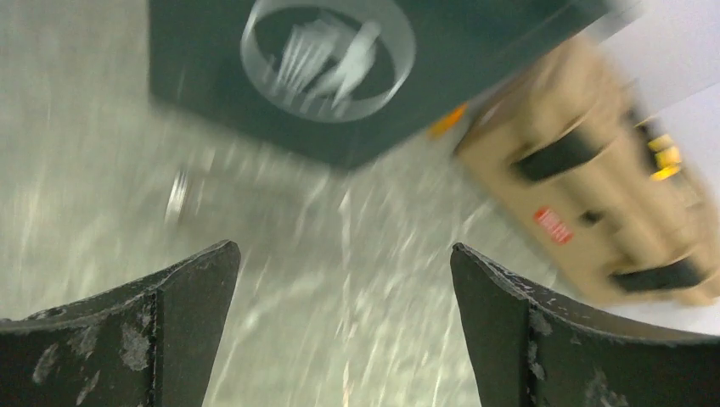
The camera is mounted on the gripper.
As far as I can tell, the point at 84,55 is 389 mm from the camera.
In terms of distance to the camera, between the point at 284,307 and the point at 460,196 the larger belongs to the point at 460,196.
Straight-line distance, the point at 284,307 to the point at 460,196: 364 mm.
